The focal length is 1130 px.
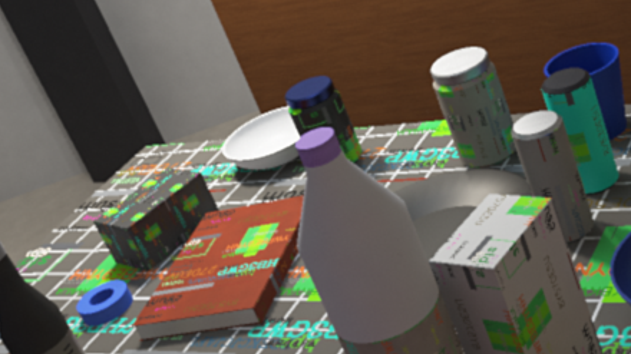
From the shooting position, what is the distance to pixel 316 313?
122.0 cm

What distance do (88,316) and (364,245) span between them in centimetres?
64.3

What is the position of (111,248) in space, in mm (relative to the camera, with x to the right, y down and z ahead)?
(-260, 92, 1489)

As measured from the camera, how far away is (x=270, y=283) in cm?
127.6

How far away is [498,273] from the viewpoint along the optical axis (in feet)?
2.814

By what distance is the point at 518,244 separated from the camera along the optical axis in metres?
0.876

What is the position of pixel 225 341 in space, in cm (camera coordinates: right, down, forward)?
(-9.5, 17.7, 123.9)

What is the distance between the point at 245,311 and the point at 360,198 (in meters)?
0.451

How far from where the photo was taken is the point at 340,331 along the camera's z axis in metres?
0.871

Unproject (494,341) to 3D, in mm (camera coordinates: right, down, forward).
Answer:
(143, 133, 904)

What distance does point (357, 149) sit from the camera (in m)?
1.495

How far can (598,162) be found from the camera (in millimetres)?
1190

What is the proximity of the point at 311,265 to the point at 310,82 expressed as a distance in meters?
0.669

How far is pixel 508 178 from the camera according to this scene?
4.174 ft

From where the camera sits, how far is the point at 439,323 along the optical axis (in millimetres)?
872
